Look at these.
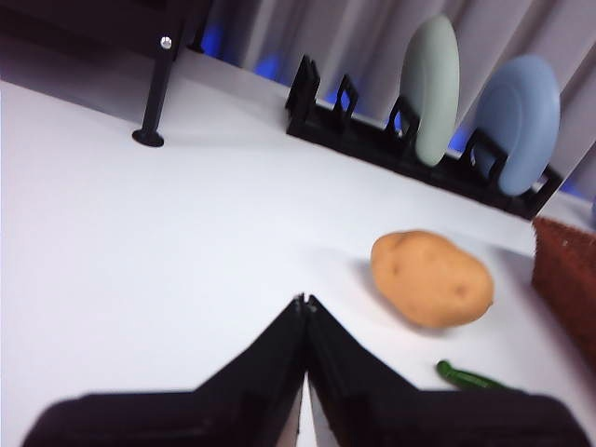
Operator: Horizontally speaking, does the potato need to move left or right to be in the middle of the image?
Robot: Left.
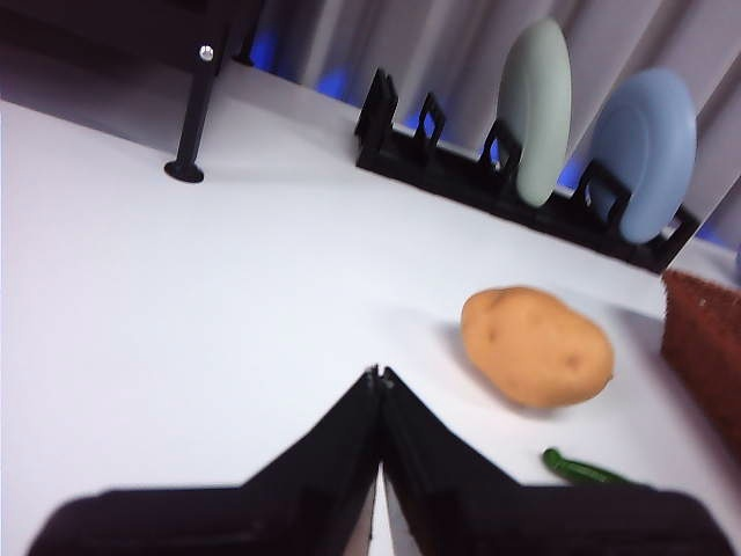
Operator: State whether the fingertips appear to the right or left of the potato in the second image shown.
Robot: Left.
